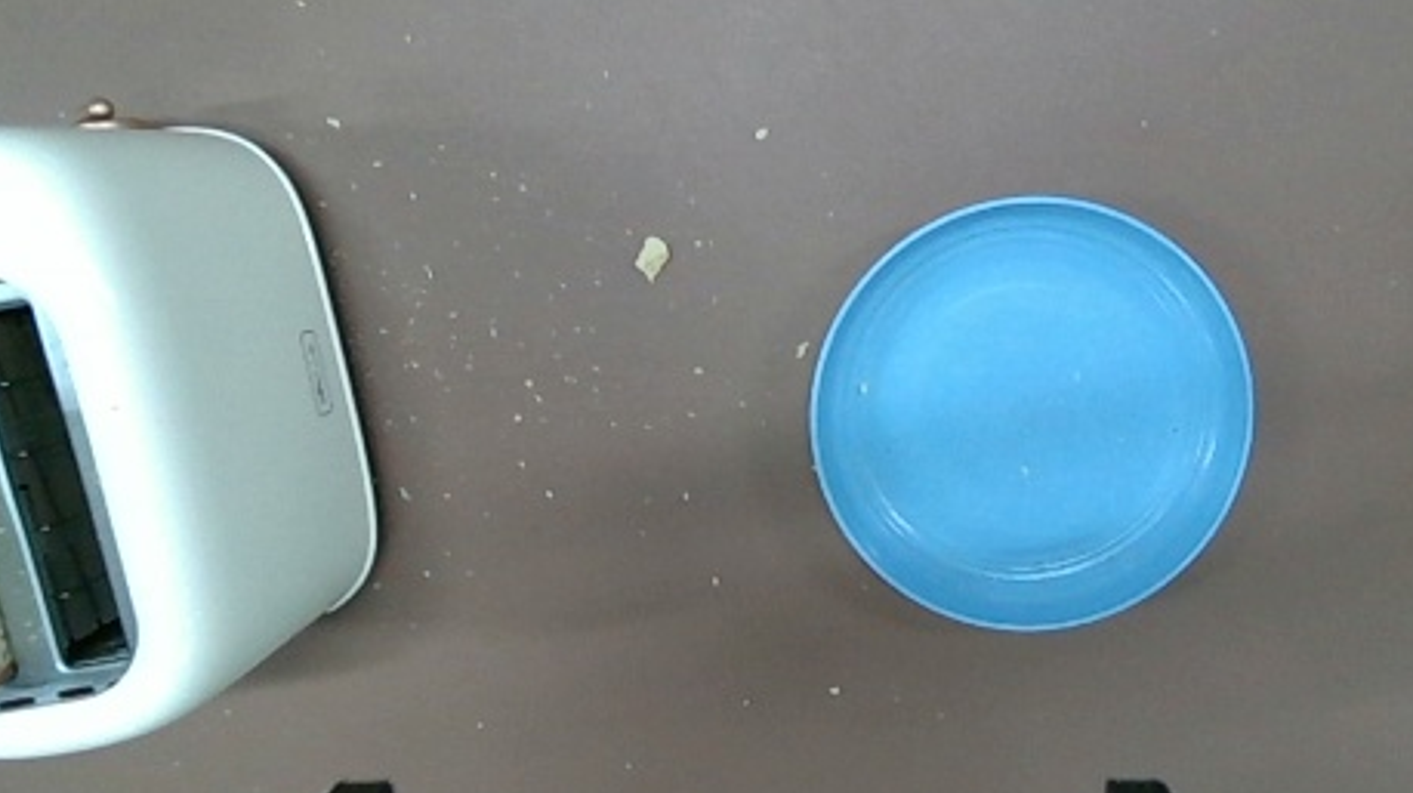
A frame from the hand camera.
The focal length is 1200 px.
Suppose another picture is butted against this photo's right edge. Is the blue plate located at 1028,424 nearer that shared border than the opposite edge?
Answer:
Yes.
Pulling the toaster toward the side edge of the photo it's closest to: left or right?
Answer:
Left.
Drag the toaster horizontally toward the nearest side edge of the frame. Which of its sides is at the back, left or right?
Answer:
Right.
